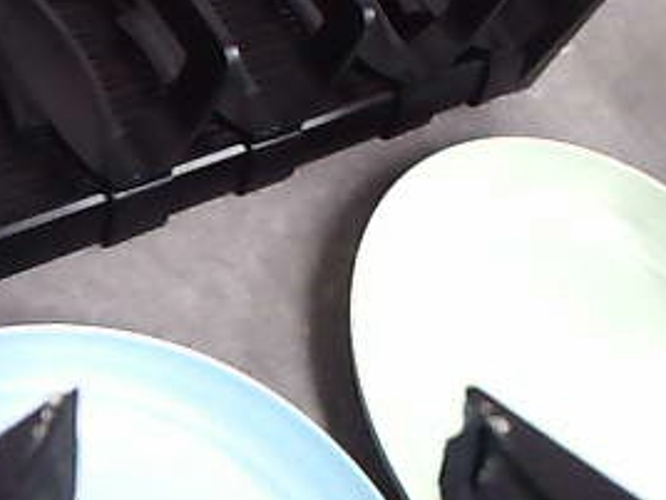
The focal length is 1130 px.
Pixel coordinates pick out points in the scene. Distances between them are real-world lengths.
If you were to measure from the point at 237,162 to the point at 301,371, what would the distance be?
73mm

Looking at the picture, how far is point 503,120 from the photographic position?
47.2cm

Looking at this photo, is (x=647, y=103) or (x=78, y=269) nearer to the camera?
(x=78, y=269)

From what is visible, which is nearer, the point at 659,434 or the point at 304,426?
the point at 304,426

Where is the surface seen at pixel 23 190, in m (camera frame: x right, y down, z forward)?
(-0.095, -0.018, 0.341)

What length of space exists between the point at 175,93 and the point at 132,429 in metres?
0.100

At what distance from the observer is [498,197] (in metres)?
0.425

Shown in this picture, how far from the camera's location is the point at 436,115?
457 mm

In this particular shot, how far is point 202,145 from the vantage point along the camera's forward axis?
0.367 meters

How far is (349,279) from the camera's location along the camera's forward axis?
0.394 m

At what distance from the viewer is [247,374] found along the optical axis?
1.169 feet

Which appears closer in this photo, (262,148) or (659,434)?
(262,148)

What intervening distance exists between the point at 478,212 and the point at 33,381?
0.606ft

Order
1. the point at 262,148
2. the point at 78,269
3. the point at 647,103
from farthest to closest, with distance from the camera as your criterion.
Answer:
the point at 647,103 → the point at 262,148 → the point at 78,269

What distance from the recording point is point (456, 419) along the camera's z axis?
1.227 ft

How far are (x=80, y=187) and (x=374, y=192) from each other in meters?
0.120

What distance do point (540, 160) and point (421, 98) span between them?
2.00 inches

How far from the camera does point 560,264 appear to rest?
1.418 feet

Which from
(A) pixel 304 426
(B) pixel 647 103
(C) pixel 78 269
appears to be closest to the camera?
(A) pixel 304 426

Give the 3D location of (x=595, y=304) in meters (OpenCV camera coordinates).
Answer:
(0.097, 0.020, 0.429)

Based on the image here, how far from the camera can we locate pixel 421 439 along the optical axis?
36.2cm

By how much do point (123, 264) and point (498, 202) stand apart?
14.7 cm

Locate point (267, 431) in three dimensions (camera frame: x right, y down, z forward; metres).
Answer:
(-0.019, 0.052, 0.324)
